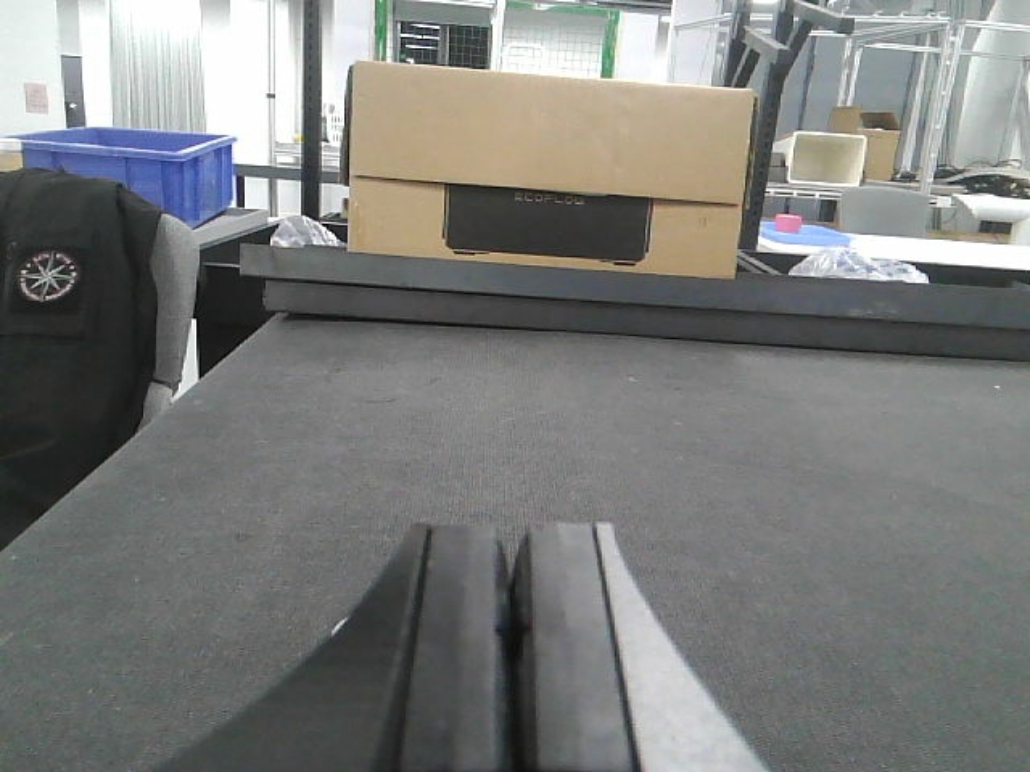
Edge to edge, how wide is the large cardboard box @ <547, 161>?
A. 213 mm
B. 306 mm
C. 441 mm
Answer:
A
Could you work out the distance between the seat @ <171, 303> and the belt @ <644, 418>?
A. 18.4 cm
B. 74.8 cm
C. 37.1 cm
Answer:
B
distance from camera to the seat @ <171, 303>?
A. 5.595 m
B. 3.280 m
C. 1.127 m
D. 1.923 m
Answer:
C
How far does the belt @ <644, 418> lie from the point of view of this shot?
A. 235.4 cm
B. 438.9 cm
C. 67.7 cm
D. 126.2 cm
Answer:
C
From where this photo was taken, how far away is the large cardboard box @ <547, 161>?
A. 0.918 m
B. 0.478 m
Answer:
A
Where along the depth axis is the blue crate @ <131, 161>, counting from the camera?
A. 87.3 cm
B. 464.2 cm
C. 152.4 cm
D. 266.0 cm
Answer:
C
